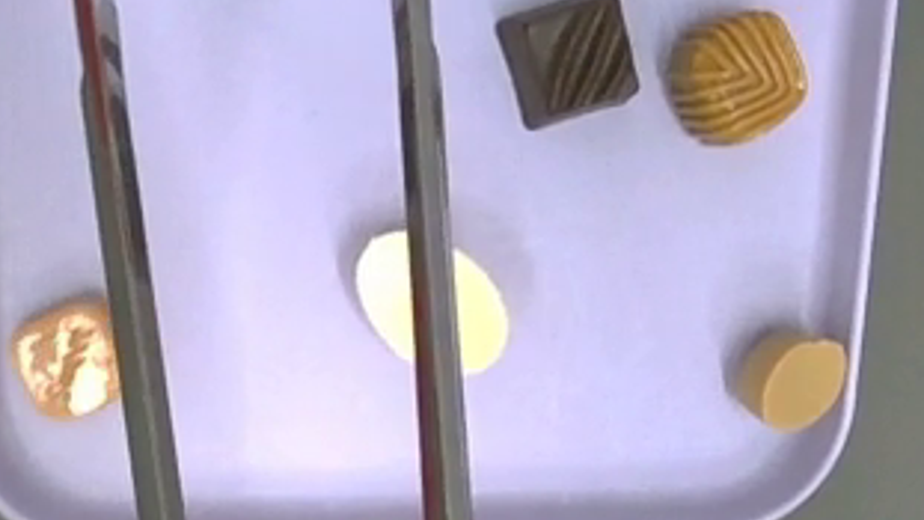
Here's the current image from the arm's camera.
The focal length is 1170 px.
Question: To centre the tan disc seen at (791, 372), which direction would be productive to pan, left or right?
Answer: Right

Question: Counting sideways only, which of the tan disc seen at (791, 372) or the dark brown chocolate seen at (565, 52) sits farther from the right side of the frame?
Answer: The dark brown chocolate

